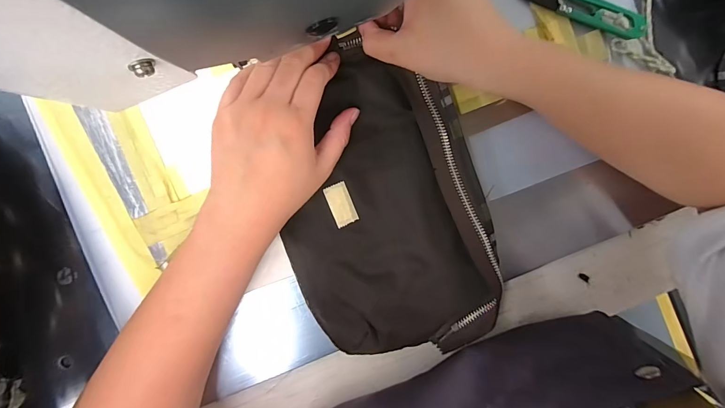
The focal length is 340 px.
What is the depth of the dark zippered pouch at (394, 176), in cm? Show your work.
Edges: (341, 36), (442, 353)
Physical span ≈ 25.8 cm
Apparent span = √((442 − 341)² + (353 − 36)²) = 333 px
Depth = focal length × physical span / apparent span = 340 × 25.8 / 333 = 26.3 cm
